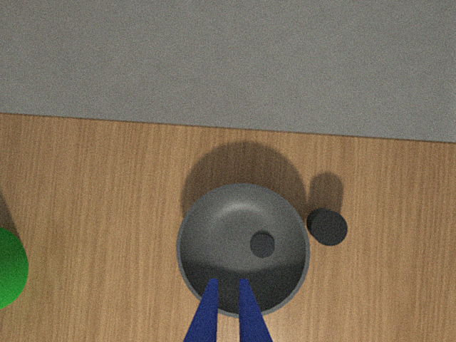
Tell me the sideways distance I'd have to cover to line up with the point at x=32, y=134.
Answer:
left by 18.0 centimetres
Is the coin at x=262, y=245 further left than the gripper is?
Answer:
no
Before grasping the cap at x=327, y=226, does the gripper need to go left?
Answer:
no
Is the bowl at x=230, y=254 at a distance of less than 5 centimetres from the tips of the gripper fingers?
Answer:
no
How far to go forward till I'm level with the cap at x=327, y=226?
Answer:
about 8.3 centimetres
How far apart are the fingertips and the point at x=230, y=218?
Answer:
about 11.3 centimetres
